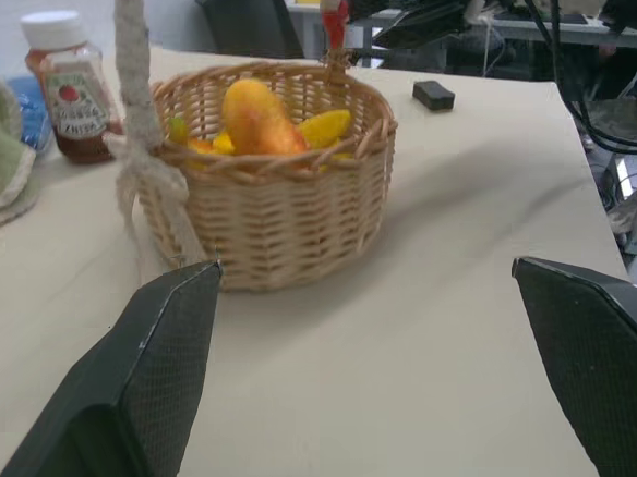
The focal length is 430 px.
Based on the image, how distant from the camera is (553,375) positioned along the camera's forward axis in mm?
85

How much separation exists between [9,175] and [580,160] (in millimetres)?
579

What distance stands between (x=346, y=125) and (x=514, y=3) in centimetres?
15.8

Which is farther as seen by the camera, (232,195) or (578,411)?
(232,195)

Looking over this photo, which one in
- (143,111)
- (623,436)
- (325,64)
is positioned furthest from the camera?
(325,64)

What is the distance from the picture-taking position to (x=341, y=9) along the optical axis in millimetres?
324

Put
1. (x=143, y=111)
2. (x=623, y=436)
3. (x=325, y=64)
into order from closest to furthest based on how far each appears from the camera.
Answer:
(x=623, y=436) < (x=143, y=111) < (x=325, y=64)

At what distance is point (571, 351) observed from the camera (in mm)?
79

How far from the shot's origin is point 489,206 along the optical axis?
0.389 metres

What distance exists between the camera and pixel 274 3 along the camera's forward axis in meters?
1.032

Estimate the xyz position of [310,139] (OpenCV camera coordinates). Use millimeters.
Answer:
(-7, -78, 342)

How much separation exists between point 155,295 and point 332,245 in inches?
8.28

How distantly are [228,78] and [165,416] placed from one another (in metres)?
0.369

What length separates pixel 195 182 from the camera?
253 millimetres

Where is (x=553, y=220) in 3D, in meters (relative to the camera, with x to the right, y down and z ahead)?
(0.207, -0.016, 0.376)

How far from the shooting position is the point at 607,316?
7.0 cm

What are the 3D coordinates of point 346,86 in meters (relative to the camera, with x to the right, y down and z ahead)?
(0.024, -0.134, 0.378)

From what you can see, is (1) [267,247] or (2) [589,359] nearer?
(2) [589,359]

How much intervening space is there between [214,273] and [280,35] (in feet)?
3.613

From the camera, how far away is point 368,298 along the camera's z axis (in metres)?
0.292

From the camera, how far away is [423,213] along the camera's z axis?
376 millimetres

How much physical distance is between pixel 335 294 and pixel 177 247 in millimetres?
114
